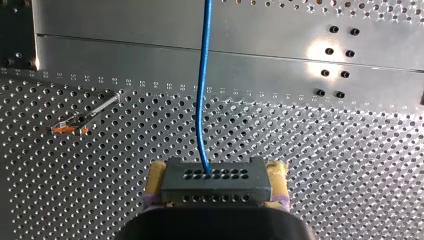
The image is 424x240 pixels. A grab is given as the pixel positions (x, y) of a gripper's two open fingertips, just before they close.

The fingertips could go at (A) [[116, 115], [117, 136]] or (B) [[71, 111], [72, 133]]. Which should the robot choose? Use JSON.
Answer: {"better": "B", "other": "misses"}

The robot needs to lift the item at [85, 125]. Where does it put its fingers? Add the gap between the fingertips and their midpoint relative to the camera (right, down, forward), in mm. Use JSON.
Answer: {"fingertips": [[75, 109], [78, 134]], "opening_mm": 28, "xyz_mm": [-145, -7, 321]}

